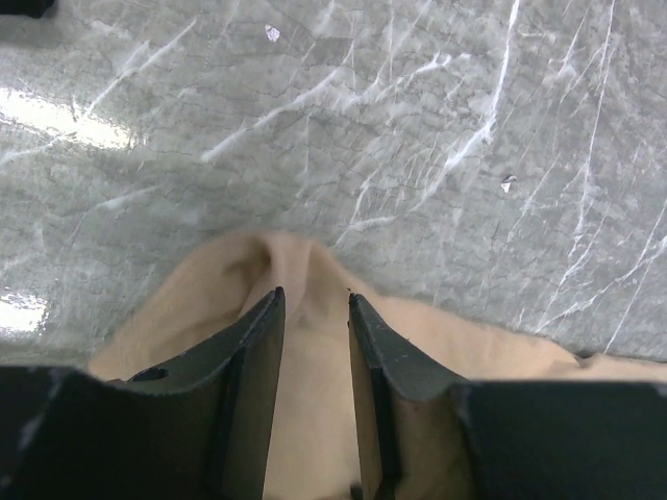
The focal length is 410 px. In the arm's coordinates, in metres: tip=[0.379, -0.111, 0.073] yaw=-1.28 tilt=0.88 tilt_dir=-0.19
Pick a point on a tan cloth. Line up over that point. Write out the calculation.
Tan cloth: pixel (227, 273)
Going straight down, the gripper lands at: (268, 277)
Error right in the picture ≈ -0.018 m
Error up in the picture ≈ 0.003 m
Picture right, in the arm's axes = (cos(yaw), sin(yaw)) = (cos(-1.28), sin(-1.28)) = (0.287, -0.958)
Picture up, in the arm's axes = (-sin(yaw), cos(yaw)) = (0.958, 0.287)
Move = error right × picture right + error up × picture up = -0.018 × (0.287, -0.958) + 0.003 × (0.958, 0.287) = (-0.002, 0.018) m
Goal = tip + move = (0.379, -0.111) + (-0.002, 0.018) = (0.377, -0.093) m
Distance to move = √((-0.002)² + 0.018²) = 0.018 m
Lined up before moving (within 0.02 m)? 0.018 < 0.02, so yes
